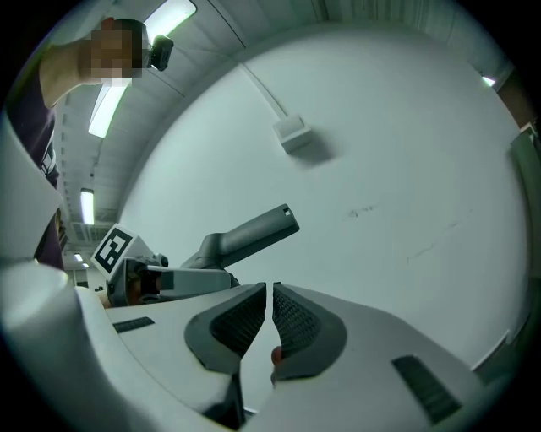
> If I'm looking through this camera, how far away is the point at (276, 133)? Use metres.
0.314
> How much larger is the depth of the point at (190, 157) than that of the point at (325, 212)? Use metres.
0.247
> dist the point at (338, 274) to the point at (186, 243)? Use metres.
0.577
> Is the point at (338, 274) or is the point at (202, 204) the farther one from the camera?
point at (202, 204)
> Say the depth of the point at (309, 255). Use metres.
0.301
